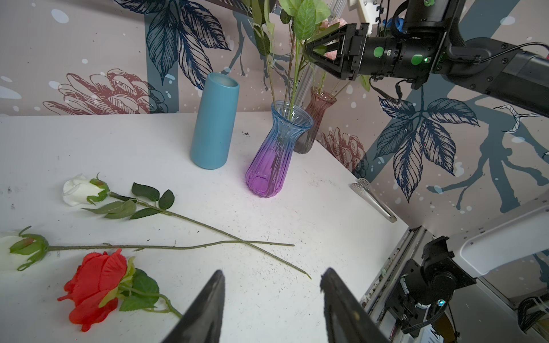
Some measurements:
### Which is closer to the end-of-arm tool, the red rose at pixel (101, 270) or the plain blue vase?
the red rose

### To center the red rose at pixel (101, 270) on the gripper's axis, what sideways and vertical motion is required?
22.6 cm to the left, 14.3 cm down

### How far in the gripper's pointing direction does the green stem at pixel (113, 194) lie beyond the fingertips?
26.0 cm

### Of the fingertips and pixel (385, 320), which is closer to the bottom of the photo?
pixel (385, 320)

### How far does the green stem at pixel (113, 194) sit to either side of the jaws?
31.2 cm to the left

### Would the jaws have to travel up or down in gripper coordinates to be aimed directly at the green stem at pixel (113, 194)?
down

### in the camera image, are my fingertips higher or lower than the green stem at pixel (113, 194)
lower

